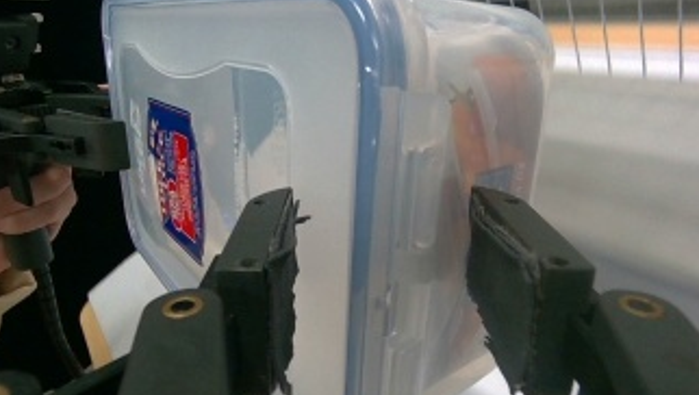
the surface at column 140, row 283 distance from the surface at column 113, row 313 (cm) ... 4
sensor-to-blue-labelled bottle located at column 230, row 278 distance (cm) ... Not found.
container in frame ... Yes.
